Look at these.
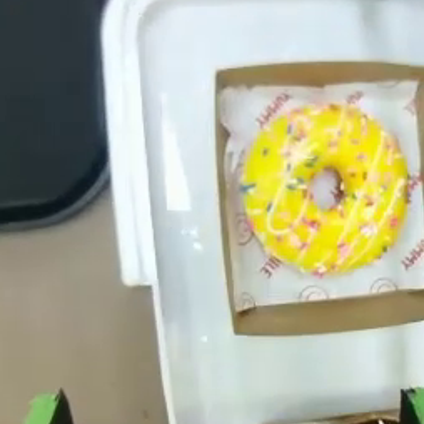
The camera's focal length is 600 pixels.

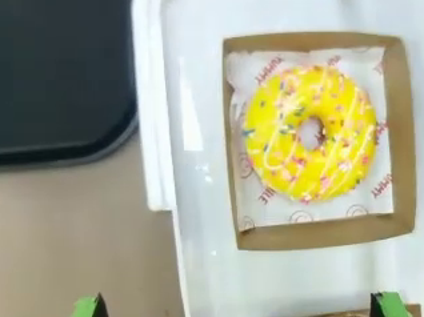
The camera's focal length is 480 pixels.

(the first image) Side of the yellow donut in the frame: right.
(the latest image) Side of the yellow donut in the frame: right.
